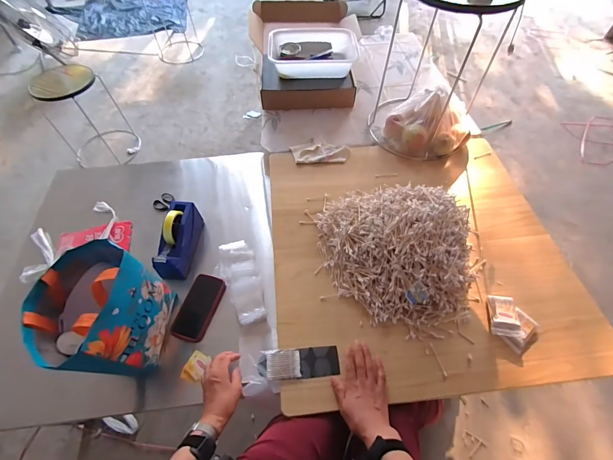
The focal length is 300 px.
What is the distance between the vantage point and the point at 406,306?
2.359ft

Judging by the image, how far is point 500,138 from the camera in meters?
2.00

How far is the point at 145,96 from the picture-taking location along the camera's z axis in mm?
2263

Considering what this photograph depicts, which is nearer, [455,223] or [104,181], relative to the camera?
[455,223]

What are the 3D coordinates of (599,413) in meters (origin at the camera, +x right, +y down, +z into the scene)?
(1.116, 0.701, 1.146)

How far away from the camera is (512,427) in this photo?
1046 mm

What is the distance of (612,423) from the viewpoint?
1.12 metres

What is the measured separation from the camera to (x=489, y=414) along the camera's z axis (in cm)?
107.0

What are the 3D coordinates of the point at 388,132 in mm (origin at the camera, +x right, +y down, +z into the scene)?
(293, -349, 1079)

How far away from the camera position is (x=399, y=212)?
0.75m

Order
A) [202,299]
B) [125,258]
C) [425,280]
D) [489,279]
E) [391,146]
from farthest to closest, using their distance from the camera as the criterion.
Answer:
1. [391,146]
2. [202,299]
3. [489,279]
4. [425,280]
5. [125,258]

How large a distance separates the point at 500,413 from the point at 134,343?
3.993 feet

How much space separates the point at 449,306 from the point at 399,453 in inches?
13.95

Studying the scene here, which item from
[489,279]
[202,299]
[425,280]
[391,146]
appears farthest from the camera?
[391,146]

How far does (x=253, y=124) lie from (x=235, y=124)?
0.12 m

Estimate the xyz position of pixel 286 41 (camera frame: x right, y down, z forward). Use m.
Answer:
(-0.083, -0.770, 1.227)

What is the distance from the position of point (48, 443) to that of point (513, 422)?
1638 millimetres

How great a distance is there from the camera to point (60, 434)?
107.1 cm

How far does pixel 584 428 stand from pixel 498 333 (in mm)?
887

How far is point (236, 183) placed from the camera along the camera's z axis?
1236 millimetres

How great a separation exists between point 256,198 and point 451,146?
0.76 metres

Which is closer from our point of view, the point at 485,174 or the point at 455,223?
the point at 455,223

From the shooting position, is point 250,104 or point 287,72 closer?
point 287,72
